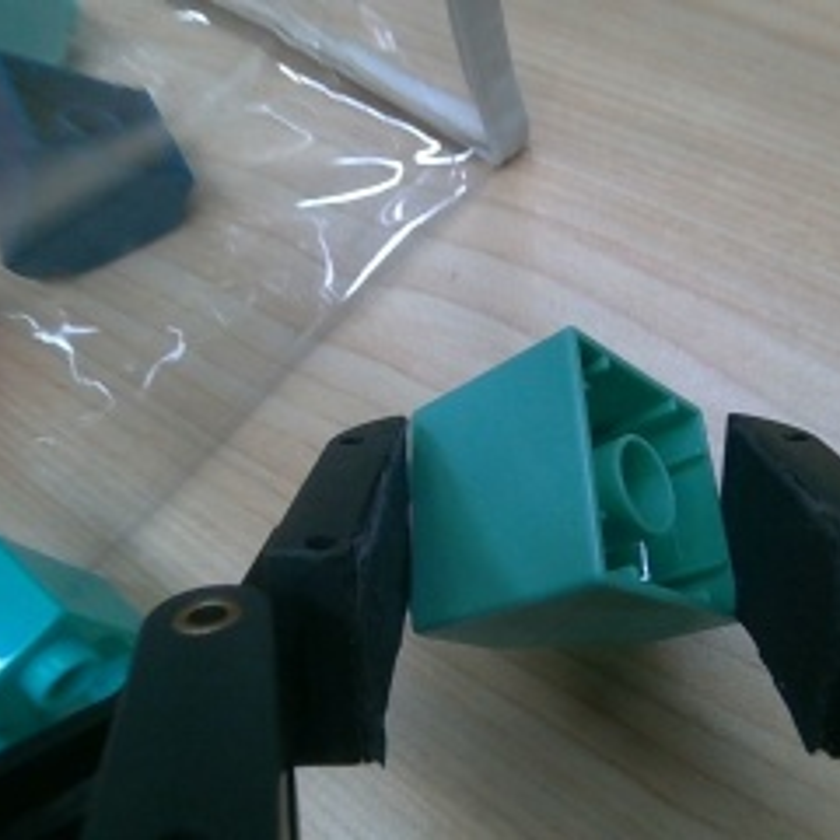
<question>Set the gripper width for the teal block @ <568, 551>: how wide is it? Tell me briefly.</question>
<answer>About 3.8 centimeters, judging by the image.</answer>
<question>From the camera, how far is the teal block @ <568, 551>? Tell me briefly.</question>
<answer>7.7 centimeters, roughly.</answer>
